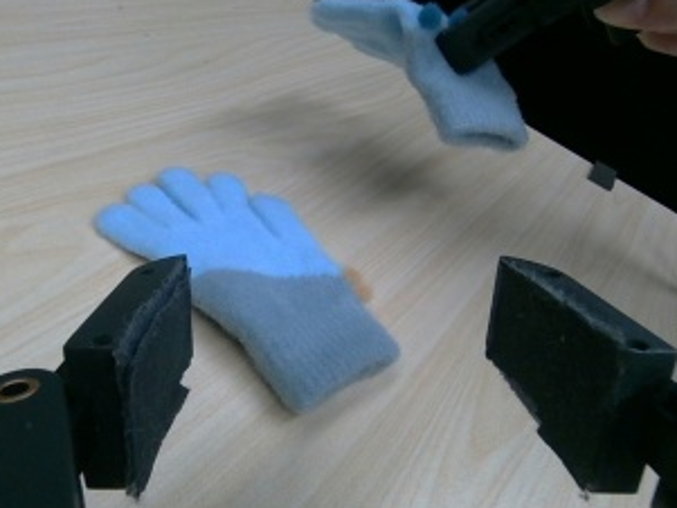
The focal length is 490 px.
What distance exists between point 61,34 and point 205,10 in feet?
0.477

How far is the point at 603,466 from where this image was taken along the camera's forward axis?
0.075 m

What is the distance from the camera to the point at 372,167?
319 millimetres

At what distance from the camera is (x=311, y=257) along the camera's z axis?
8.56 inches

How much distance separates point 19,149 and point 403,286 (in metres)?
0.196

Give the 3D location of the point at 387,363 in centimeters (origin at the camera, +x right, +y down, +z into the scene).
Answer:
(1.9, 4.3, 19.2)

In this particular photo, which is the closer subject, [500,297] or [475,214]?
[500,297]

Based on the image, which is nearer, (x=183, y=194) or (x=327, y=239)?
(x=183, y=194)

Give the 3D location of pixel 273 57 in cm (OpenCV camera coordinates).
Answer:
(-5.3, -15.9, 39.1)

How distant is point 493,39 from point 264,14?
0.955 feet

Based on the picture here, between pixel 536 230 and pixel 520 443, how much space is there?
172 mm

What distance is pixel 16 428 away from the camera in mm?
55

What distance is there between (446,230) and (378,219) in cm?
4.4

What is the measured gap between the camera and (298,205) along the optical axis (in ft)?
0.859

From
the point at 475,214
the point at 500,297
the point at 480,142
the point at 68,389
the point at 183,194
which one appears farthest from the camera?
the point at 475,214

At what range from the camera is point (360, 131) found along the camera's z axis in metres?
0.350

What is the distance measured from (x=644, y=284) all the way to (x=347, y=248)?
0.210 m

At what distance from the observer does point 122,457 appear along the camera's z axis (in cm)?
6.8

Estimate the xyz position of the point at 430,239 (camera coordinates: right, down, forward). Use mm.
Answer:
(52, -8, 282)

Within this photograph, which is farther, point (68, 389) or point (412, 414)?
point (412, 414)

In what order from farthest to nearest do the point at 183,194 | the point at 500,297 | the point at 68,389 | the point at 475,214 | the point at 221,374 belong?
the point at 475,214 → the point at 183,194 → the point at 221,374 → the point at 500,297 → the point at 68,389

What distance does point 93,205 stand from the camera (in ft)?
0.686

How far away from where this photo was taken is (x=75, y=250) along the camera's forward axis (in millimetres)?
188
